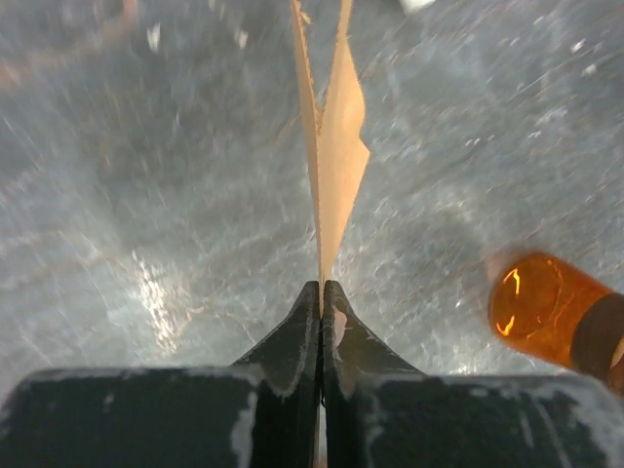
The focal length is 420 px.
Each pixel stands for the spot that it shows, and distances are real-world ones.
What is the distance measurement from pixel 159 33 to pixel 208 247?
125mm

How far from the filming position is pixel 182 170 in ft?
0.833

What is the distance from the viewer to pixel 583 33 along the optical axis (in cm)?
32.6

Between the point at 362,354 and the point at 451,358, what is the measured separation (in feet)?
1.013

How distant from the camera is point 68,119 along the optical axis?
230mm

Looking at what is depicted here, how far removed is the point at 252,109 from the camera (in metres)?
0.259

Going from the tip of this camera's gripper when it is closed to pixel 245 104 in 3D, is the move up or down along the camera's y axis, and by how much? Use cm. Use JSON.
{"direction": "up", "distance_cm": 9.7}

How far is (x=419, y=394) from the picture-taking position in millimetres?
32

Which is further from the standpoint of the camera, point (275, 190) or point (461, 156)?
point (461, 156)

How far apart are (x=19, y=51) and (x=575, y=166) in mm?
402

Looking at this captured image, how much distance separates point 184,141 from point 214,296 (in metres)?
0.100

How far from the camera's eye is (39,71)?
0.724ft

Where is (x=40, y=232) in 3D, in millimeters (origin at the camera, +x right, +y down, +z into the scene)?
(-150, -1, 238)

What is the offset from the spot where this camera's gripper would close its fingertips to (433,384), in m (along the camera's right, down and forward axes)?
(0.006, -0.007, -0.116)

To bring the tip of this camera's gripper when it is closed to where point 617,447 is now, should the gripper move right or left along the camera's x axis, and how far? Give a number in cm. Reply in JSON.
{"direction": "right", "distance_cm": 1.8}

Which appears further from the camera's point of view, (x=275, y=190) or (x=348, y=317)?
(x=275, y=190)

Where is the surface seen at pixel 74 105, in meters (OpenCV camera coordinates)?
(-0.127, -0.069, 0.229)

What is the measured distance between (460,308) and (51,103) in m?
0.318

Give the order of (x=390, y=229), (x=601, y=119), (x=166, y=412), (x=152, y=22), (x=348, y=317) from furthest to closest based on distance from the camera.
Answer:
(x=601, y=119), (x=390, y=229), (x=152, y=22), (x=348, y=317), (x=166, y=412)

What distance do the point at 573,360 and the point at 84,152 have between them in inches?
13.48

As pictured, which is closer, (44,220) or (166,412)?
(166,412)

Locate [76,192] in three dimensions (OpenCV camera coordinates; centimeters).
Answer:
(-13.1, -2.3, 23.9)

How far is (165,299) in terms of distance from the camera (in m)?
0.268

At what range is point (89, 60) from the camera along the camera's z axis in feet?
0.743

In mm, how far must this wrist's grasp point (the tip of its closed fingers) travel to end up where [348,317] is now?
44

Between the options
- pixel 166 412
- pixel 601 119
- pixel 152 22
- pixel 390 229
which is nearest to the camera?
pixel 166 412

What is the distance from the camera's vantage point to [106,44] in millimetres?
227
